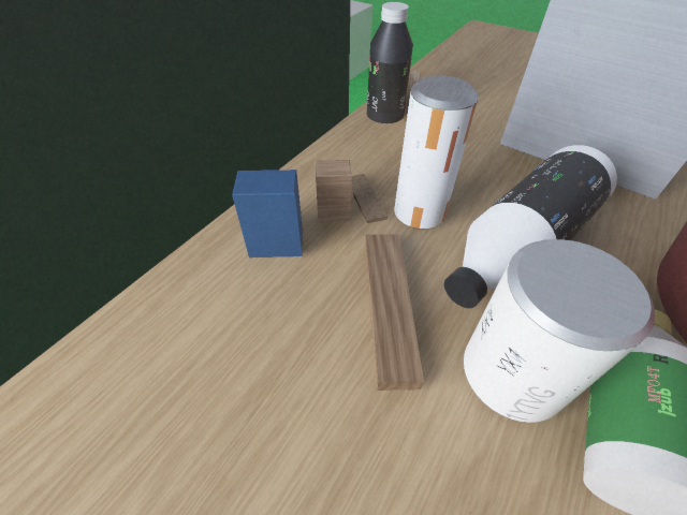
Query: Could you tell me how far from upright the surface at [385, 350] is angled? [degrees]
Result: 90°
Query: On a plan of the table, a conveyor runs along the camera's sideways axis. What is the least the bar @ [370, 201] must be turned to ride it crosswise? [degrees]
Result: 17°
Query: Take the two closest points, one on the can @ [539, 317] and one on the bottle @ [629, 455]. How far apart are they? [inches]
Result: 0.2 inches
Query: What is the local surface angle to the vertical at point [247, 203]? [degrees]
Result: 0°
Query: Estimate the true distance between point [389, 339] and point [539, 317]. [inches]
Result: 4.7 inches
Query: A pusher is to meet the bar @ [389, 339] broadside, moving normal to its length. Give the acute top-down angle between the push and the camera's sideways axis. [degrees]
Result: 2°
